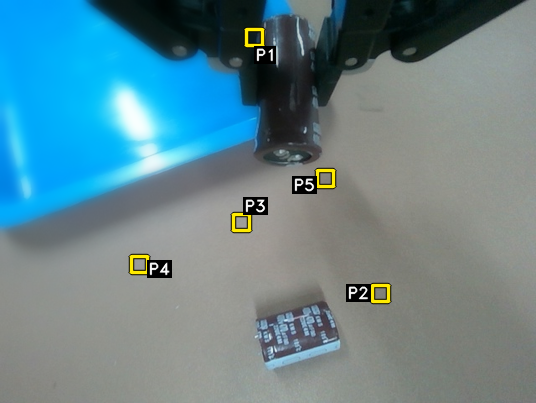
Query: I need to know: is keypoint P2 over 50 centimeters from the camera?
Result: no
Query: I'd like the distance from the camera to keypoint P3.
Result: The camera is 23.5 centimeters from keypoint P3.
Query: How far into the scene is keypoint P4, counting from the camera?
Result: 22.7 centimeters or so.
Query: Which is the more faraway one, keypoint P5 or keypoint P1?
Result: I think keypoint P5.
